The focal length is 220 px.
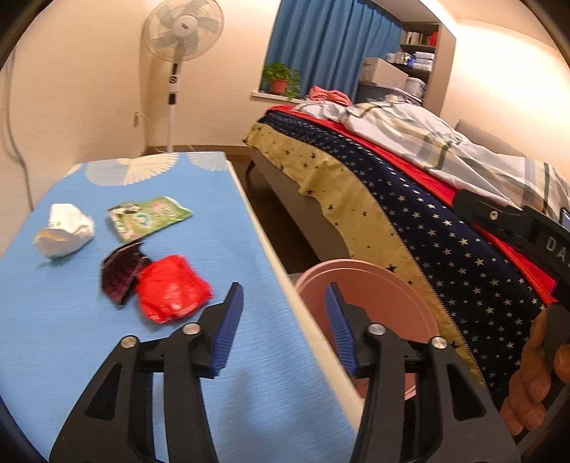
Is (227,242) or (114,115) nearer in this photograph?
(227,242)

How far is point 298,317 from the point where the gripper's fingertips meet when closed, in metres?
0.098

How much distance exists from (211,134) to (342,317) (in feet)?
5.223

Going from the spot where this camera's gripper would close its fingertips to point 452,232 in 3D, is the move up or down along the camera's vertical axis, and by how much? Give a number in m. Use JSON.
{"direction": "up", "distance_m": 0.036}

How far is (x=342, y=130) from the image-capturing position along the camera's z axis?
1.900ft

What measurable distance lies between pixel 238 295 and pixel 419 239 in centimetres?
31.9

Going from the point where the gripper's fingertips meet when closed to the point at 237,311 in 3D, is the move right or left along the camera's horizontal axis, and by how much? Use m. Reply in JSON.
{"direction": "left", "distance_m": 0.024}

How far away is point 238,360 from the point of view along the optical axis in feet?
0.544

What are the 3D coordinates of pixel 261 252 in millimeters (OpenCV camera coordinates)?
(-30, 25, 275)

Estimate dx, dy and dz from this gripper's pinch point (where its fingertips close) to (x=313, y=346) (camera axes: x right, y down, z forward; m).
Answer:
(0.026, 0.073, 0.057)

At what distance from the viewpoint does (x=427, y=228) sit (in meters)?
0.298

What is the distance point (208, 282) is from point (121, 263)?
0.329ft

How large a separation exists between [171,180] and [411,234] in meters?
0.465

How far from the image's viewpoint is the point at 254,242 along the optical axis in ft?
0.942

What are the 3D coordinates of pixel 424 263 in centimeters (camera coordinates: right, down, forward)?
(23.0, 5.1, 31.1)

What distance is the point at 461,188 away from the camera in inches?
12.71

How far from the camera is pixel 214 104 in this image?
1.259 metres

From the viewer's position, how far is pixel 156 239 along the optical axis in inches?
10.35

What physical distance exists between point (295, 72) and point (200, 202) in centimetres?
183.2

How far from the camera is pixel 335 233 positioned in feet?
1.762

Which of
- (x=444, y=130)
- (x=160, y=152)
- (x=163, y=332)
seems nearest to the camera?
(x=163, y=332)

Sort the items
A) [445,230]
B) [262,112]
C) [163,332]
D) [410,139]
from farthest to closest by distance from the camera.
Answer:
[262,112]
[410,139]
[445,230]
[163,332]

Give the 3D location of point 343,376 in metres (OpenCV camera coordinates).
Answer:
(0.053, 0.131, 0.165)

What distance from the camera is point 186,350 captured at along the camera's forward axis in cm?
6.2

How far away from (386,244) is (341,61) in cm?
242.2

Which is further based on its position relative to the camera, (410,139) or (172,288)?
(410,139)

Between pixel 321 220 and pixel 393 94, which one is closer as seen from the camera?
pixel 321 220
